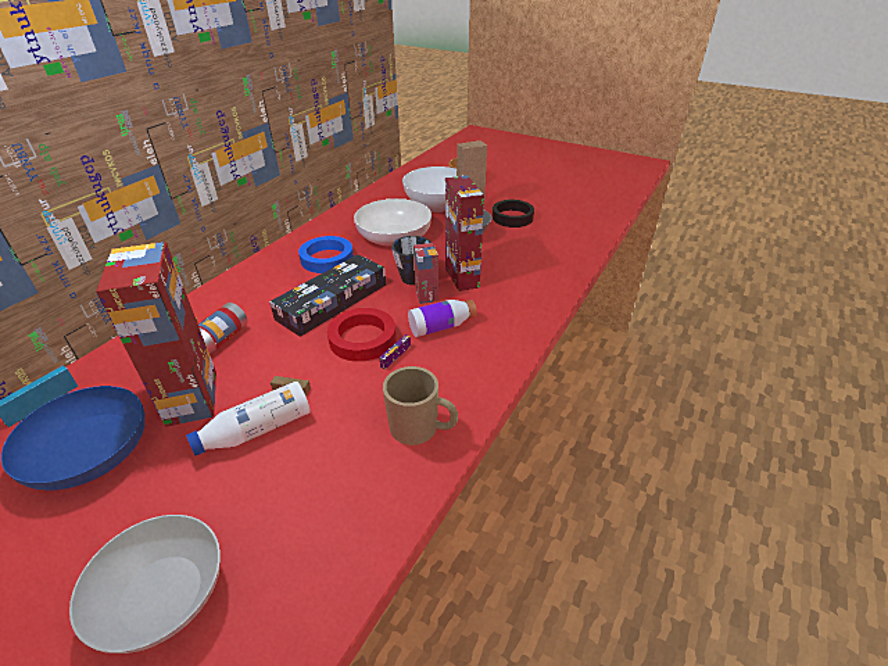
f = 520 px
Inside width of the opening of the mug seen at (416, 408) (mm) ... 63
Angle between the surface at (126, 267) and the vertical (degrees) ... 90
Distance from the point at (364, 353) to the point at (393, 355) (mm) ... 46
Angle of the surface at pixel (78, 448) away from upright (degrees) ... 90
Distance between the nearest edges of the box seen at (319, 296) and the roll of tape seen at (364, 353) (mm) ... 28
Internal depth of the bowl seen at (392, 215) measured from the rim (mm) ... 47
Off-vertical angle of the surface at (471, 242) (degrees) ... 0
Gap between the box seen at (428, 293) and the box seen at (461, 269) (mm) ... 41
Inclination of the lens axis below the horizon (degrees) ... 39
